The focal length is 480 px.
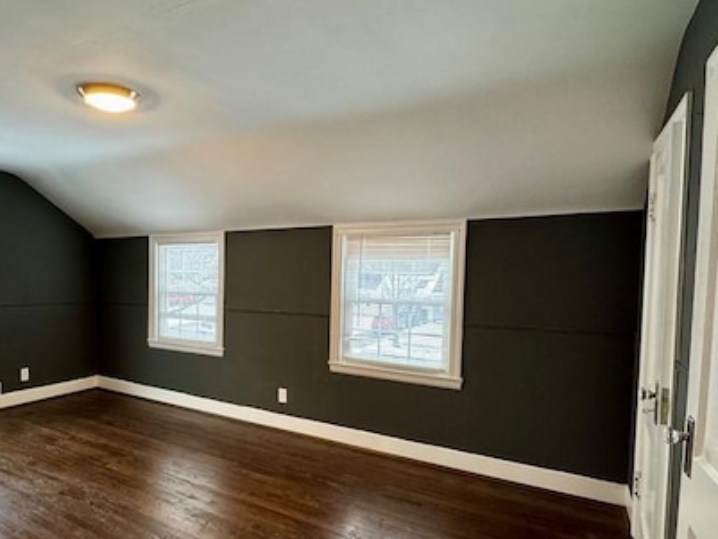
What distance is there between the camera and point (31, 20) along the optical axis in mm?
1808

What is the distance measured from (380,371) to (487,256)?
1226mm

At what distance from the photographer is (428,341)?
13.0 feet

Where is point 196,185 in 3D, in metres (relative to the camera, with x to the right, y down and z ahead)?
(-1.43, -0.72, 4.07)

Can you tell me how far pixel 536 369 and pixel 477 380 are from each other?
1.32ft

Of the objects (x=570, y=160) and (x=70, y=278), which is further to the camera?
(x=70, y=278)

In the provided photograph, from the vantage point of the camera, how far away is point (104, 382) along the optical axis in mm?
5425

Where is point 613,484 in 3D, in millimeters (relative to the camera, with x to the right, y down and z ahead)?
(1595, 1404, 3378)

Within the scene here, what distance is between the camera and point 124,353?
530cm

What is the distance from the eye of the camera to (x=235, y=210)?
14.3ft

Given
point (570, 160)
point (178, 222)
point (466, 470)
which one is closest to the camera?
point (570, 160)

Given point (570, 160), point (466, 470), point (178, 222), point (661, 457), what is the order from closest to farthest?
point (661, 457)
point (570, 160)
point (466, 470)
point (178, 222)

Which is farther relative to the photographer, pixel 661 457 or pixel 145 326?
pixel 145 326

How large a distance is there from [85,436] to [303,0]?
3.85 metres

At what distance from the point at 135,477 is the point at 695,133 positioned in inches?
139

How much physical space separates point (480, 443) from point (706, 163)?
8.95 feet

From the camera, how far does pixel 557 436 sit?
3.53m

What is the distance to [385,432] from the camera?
4002mm

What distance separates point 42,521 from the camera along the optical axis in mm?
2412

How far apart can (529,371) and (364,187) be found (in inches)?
69.5

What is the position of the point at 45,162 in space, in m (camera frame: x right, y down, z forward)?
(-2.83, -0.97, 4.01)

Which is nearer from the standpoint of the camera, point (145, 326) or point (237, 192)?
point (237, 192)

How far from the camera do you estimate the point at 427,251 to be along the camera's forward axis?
400cm
